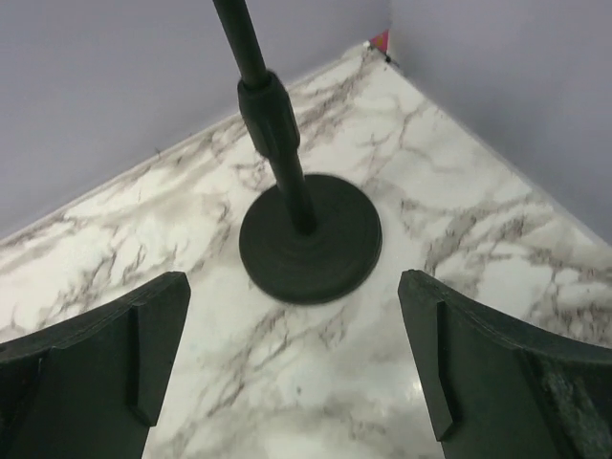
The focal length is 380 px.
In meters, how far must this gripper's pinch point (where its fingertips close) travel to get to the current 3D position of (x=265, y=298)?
0.135

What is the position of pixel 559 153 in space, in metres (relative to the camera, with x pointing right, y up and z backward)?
(0.196, 0.061, -0.289)

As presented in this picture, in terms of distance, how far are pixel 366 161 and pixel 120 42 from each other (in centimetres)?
21.6

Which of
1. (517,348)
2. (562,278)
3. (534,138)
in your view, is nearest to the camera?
(517,348)

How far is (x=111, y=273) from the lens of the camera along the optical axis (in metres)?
0.310

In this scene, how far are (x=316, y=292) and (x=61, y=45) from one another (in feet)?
0.836

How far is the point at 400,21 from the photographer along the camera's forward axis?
15.20 inches

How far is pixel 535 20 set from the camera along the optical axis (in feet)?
0.837

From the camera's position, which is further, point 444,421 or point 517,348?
point 444,421

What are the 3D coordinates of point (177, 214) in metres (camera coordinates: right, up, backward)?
(-0.115, 0.015, -0.329)

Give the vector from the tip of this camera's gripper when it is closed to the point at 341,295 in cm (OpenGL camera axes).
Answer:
(3.0, -2.6, -12.0)

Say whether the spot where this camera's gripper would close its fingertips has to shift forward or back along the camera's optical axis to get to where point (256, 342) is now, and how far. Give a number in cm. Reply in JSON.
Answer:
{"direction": "forward", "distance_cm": 11.4}

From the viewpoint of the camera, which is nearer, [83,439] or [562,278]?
[83,439]

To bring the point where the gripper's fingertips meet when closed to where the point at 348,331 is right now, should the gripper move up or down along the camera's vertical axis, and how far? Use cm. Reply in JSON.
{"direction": "down", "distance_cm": 4.9}

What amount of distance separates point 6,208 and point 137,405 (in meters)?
0.332

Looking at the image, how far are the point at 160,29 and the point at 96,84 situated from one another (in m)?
0.068

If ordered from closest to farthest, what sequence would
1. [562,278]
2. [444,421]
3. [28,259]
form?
[444,421] → [562,278] → [28,259]

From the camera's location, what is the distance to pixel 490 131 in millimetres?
334

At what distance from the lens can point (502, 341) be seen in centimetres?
7.7

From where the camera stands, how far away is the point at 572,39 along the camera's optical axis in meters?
0.240

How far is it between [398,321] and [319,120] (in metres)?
0.201

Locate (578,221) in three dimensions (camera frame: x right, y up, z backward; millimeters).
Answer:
(198, 7, -273)

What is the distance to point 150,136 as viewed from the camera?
358mm

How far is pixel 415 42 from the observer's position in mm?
380

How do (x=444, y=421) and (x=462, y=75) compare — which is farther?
(x=462, y=75)

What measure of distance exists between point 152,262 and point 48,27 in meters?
0.182

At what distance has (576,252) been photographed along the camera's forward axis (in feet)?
0.847
